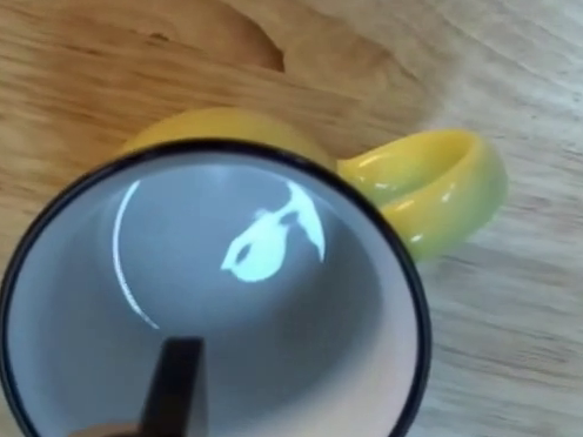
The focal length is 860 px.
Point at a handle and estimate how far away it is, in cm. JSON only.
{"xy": [434, 206], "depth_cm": 19.8}
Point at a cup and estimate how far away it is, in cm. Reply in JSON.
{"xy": [235, 241], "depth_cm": 26.4}
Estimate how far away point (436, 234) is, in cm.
20.0
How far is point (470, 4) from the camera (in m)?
0.252
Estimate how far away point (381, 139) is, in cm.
26.4
